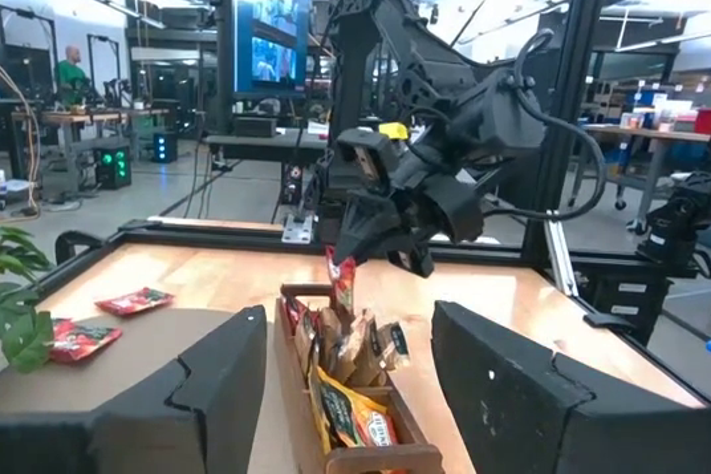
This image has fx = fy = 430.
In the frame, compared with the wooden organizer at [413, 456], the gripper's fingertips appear higher.
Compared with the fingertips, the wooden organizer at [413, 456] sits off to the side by 52 millimeters right.
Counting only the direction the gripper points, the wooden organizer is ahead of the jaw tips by 94 millimeters.
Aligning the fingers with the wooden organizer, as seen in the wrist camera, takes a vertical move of 147 millimeters down.
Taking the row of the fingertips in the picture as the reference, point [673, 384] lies below it.
